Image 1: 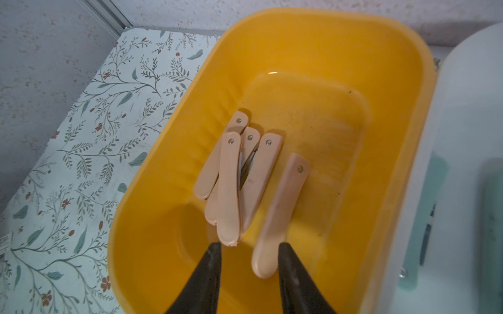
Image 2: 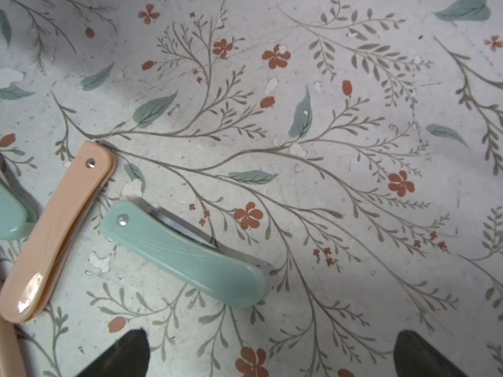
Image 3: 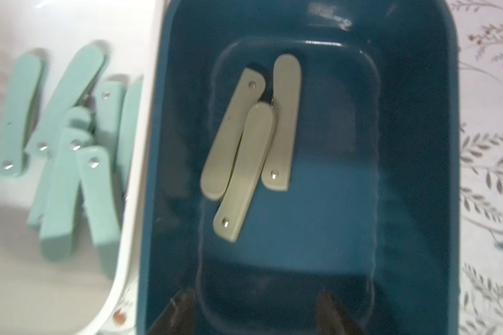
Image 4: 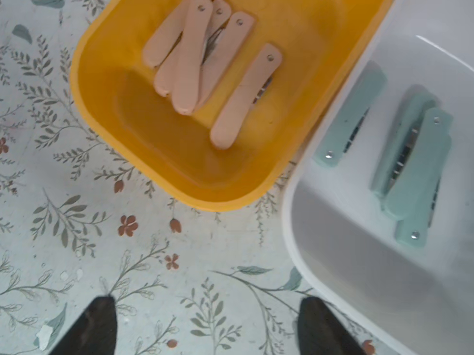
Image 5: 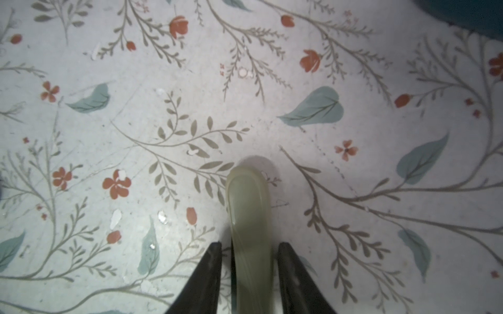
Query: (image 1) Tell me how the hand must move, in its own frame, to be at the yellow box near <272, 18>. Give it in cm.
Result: right: 2.0 centimeters, up: 11.9 centimeters and forward: 13.4 centimeters
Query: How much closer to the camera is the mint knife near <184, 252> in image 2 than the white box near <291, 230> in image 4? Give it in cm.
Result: 6.8 centimeters
